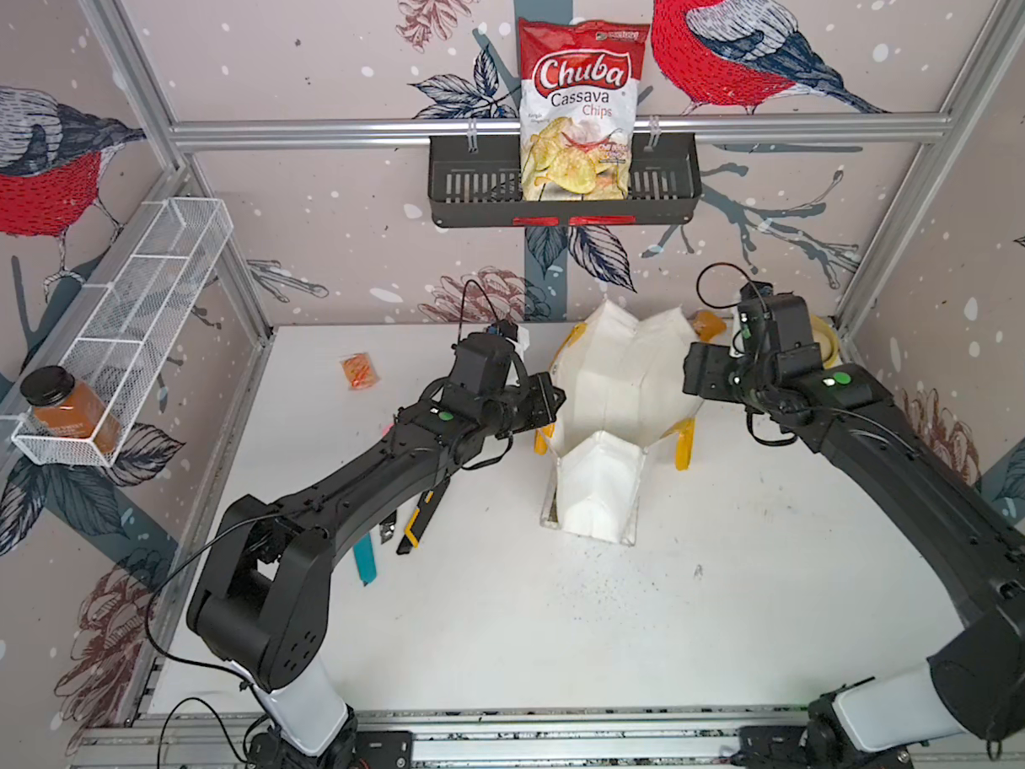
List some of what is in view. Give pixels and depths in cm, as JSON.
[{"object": "Chuba cassava chips bag", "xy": [577, 79], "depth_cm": 86.6}, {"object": "orange snack packet", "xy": [360, 372], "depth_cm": 113.4}]
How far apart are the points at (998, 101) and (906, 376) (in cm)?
45.2
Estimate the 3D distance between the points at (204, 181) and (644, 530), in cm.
91.5
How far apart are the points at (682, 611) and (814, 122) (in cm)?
75.7
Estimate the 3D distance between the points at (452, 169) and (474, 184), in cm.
4.5
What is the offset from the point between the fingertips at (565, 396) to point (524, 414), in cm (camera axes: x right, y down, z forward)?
-5.8, 1.8, -10.6
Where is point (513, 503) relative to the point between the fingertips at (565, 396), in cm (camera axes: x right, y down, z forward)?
-7.4, 17.4, 10.9
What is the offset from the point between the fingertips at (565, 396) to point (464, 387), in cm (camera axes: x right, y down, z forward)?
-12.5, -1.7, -18.7
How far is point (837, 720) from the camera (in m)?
0.65
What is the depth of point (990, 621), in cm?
41.7
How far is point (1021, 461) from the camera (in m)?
0.85
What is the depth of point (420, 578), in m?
0.91
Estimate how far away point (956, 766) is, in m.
0.75
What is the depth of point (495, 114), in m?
0.97
